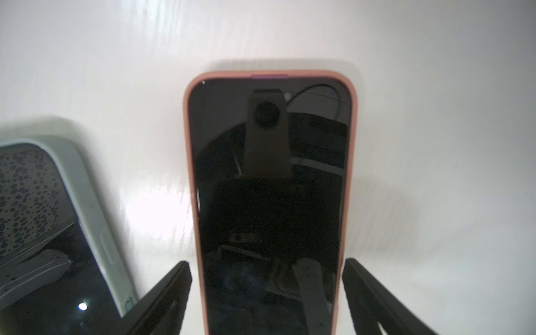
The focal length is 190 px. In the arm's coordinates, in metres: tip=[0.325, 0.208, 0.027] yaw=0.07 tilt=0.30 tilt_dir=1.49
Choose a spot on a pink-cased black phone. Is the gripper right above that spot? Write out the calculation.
Pink-cased black phone: pixel (270, 173)
Going straight down, the gripper lands at: (266, 268)
Error right in the picture ≈ 0.001 m
Error up in the picture ≈ 0.047 m
Picture right, in the arm's axes = (cos(yaw), sin(yaw)) = (cos(0.07), sin(0.07)) = (0.998, 0.070)
Picture up, in the arm's axes = (-sin(yaw), cos(yaw)) = (-0.070, 0.998)
Move = error right × picture right + error up × picture up = 0.001 × (0.998, 0.070) + 0.047 × (-0.070, 0.998) = (-0.002, 0.047) m
Target = tip + move = (0.325, 0.208) + (-0.002, 0.047) = (0.323, 0.255) m
Distance to move = √((-0.002)² + 0.047²) = 0.047 m
Lined up (within 0.02 m)? 0.047 ≥ 0.02, so no
